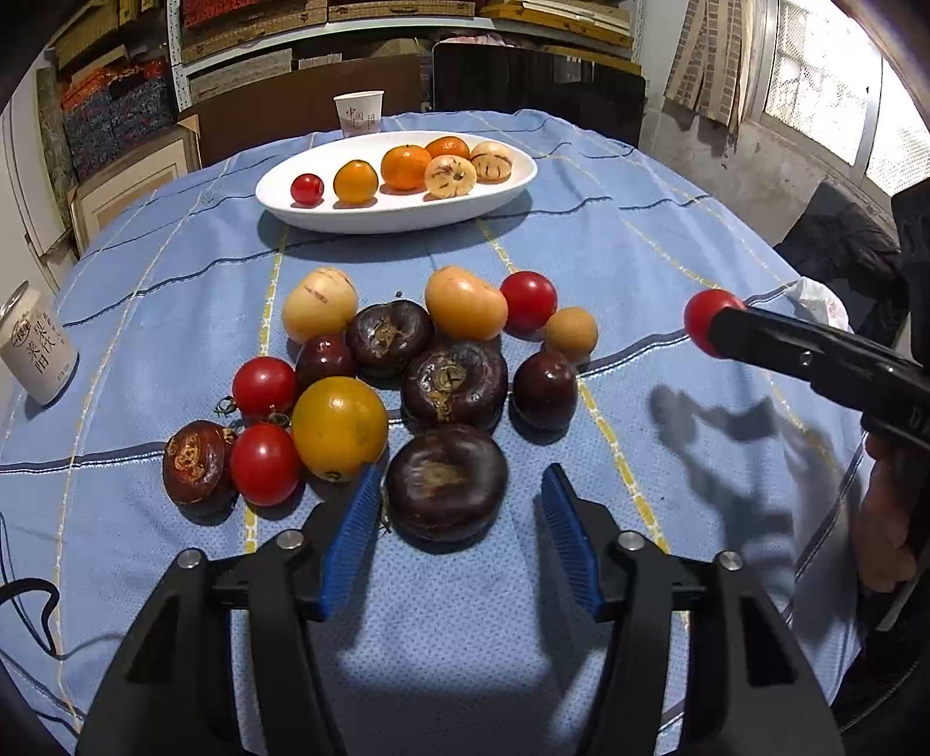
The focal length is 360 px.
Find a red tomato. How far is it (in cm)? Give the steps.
Location: (530, 295)
Opposite edges: (525, 271), (535, 330)
Size in pixels = √((535 − 525)² + (330 − 271)²) = 60 px
True size ≈ 3.1 cm
Distance from the camera = focal length × true size / size in pixels = 360 × 3.1 / 60 = 18.6 cm
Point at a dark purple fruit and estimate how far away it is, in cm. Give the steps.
Location: (447, 481)
Opposite edges: (386, 484), (505, 484)
Size in pixels = 505 − 386 = 119 px
True size ≈ 4.0 cm
Distance from the camera = focal length × true size / size in pixels = 360 × 4.0 / 119 = 12.1 cm
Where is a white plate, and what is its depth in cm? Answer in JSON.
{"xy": [392, 213], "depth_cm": 20.3}
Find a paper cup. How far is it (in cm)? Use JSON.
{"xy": [360, 109], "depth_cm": 37.3}
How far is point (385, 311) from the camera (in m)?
0.164
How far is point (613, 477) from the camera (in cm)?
13.7
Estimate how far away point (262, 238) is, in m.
0.250
